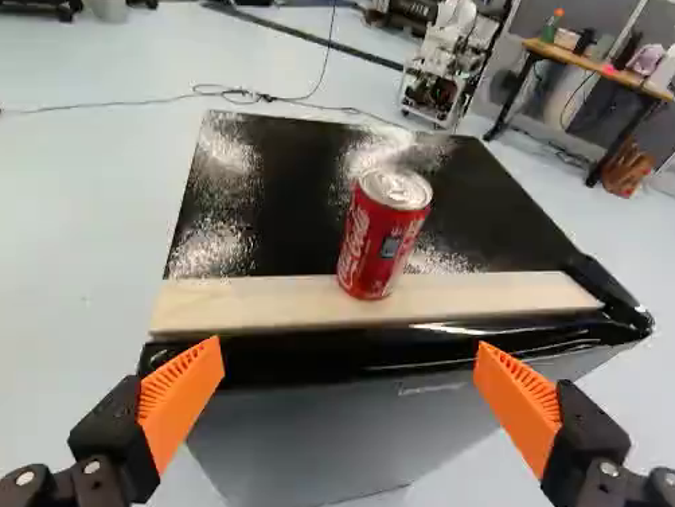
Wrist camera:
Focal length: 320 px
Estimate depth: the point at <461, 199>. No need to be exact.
45 centimetres.
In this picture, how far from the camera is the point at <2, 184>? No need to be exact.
It's about 145 centimetres away.
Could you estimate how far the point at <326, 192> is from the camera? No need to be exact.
I'd say 41 centimetres.
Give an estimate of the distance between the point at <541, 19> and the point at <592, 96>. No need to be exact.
Straight line: 76 centimetres.
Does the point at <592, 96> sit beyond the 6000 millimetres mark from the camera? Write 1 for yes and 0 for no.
0
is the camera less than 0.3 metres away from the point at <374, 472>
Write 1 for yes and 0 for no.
0
